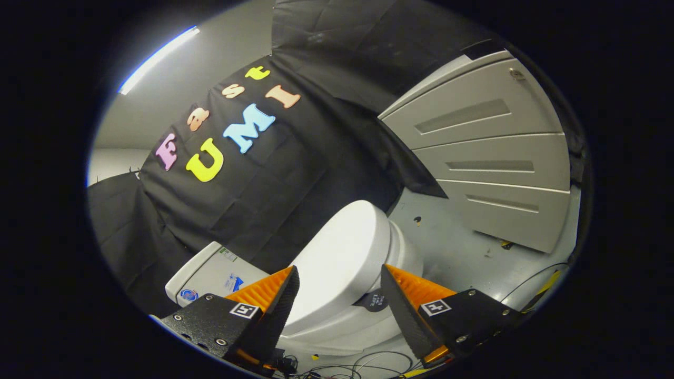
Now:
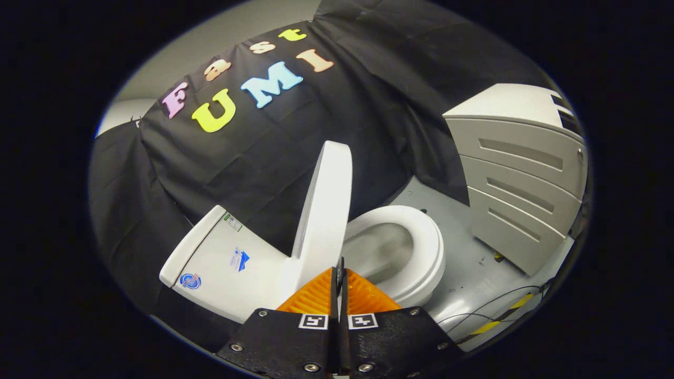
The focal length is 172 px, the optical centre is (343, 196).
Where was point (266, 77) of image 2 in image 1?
[243, 121]
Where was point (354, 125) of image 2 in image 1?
[332, 152]
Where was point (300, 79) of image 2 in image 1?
[273, 118]
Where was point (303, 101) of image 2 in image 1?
[280, 139]
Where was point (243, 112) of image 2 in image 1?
[230, 160]
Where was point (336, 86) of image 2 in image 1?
[307, 118]
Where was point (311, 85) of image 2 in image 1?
[284, 122]
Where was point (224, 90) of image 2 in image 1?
[209, 140]
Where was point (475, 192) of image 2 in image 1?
[446, 183]
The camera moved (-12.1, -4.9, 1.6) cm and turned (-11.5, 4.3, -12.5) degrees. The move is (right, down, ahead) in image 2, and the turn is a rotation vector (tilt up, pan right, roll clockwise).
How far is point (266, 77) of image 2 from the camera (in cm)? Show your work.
In image 1: (243, 121)
Lens distortion: too large to triangulate
Depth ≈ 75.7 cm
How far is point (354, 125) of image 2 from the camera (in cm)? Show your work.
In image 1: (332, 152)
Lens distortion: too large to triangulate
Depth ≈ 98.3 cm
